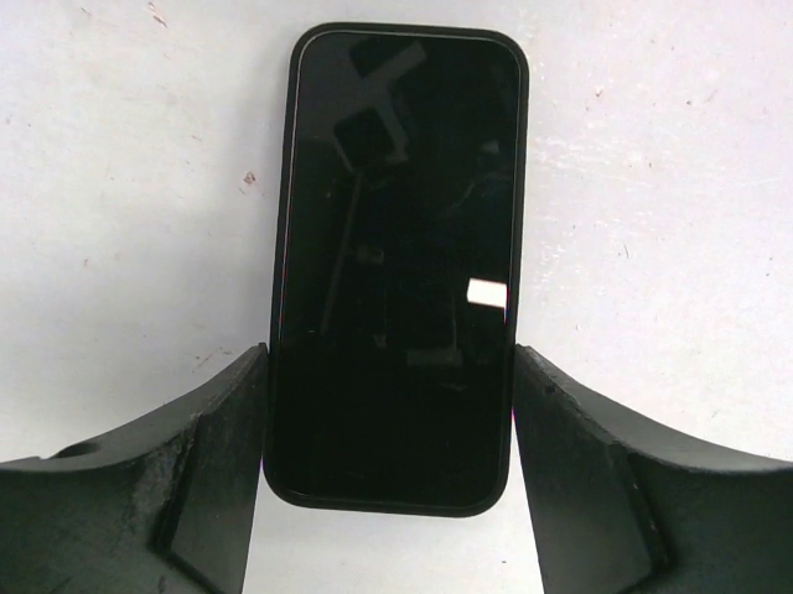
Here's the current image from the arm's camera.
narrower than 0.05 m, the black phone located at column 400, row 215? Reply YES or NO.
NO.
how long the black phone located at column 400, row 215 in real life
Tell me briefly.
It's 0.162 m long.
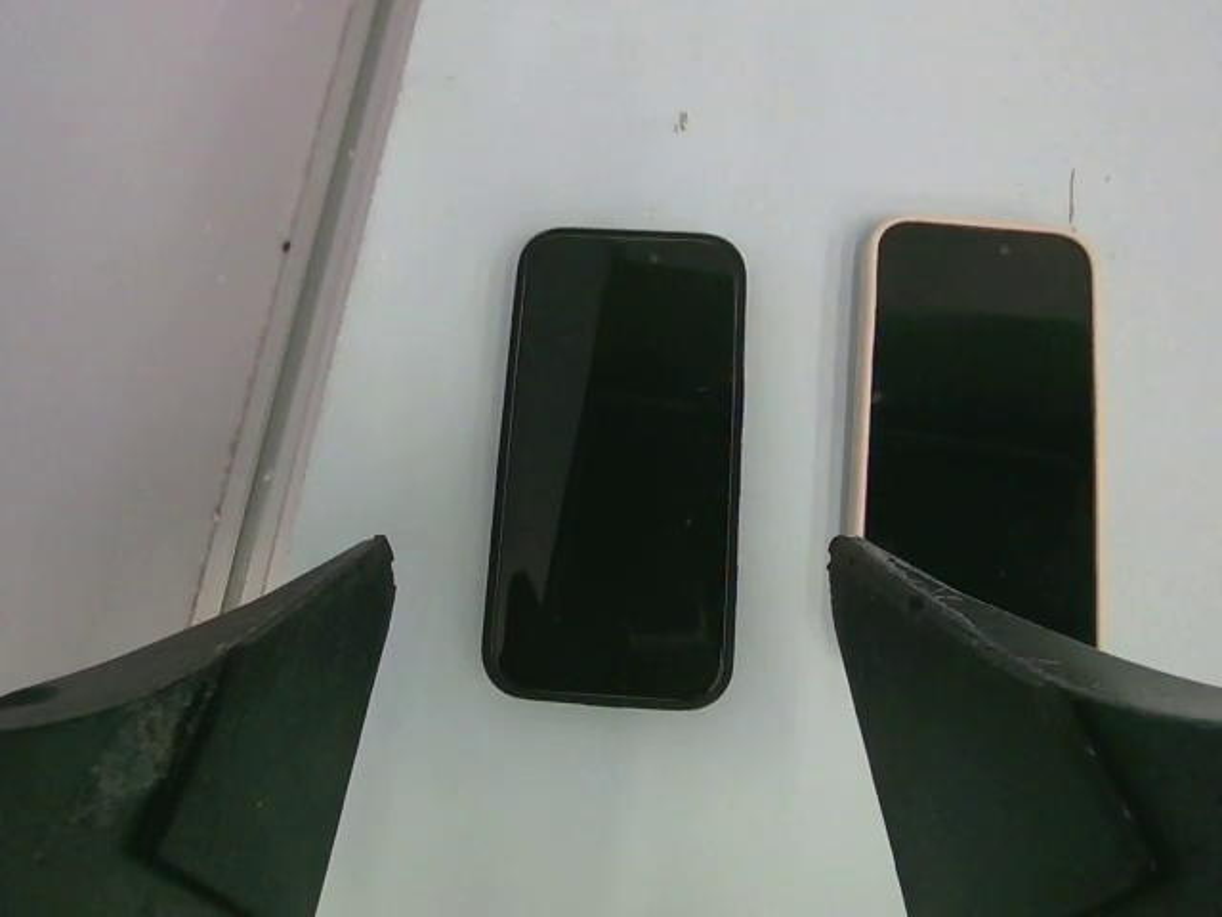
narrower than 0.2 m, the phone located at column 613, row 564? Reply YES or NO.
YES.
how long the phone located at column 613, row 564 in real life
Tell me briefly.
It's 0.149 m long.
